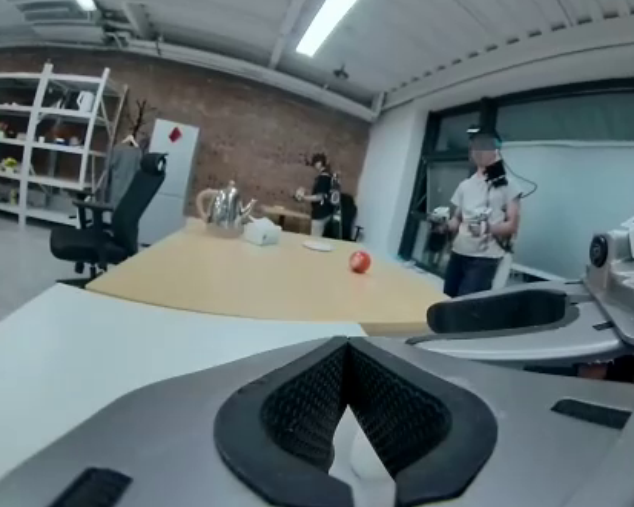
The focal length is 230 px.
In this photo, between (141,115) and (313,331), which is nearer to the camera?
(313,331)

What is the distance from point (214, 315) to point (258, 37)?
10.949ft

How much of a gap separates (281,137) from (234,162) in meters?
0.786

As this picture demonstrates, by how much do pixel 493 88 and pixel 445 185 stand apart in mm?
1292

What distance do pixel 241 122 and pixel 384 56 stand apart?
2112 mm

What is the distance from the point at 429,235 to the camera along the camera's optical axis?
2.870 meters

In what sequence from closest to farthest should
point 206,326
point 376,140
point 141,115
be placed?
point 206,326, point 141,115, point 376,140

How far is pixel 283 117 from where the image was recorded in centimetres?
311.0

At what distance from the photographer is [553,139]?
4.427 ft

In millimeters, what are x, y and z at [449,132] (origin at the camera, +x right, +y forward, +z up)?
(1732, 2522, 1577)

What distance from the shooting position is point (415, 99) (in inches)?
98.92

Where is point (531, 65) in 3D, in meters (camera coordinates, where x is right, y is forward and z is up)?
(1.817, 1.095, 1.576)

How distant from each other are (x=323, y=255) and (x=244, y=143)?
2.785 m

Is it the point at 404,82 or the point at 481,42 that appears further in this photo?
the point at 404,82

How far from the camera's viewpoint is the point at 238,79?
2.748 metres

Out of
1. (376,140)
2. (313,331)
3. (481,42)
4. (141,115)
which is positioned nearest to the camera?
(313,331)

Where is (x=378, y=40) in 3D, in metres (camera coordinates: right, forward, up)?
(0.612, 1.846, 2.288)

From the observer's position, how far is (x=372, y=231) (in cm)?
335.4

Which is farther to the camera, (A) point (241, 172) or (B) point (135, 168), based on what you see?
(A) point (241, 172)

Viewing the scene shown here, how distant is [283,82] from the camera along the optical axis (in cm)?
269.7

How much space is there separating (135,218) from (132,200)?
0.135 m

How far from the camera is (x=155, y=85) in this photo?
7.922 feet

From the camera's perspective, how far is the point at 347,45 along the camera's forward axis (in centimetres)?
206.8
